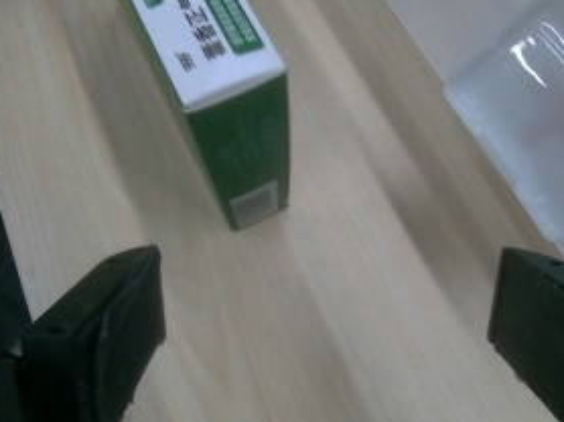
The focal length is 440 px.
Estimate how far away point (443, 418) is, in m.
0.167
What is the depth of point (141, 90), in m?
0.211
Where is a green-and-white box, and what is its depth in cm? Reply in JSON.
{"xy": [222, 61], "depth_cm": 10.7}
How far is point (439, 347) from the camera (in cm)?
17.6
